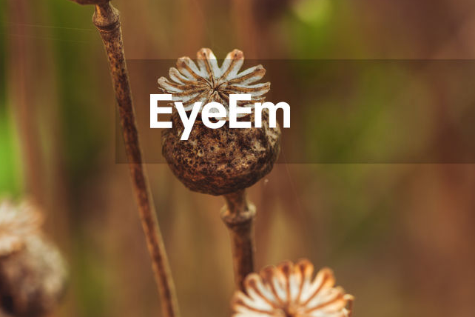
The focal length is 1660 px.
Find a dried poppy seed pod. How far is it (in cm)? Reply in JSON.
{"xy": [223, 144], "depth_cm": 30.6}
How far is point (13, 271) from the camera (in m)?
0.391
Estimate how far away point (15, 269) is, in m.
0.391
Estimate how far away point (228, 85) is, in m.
0.310
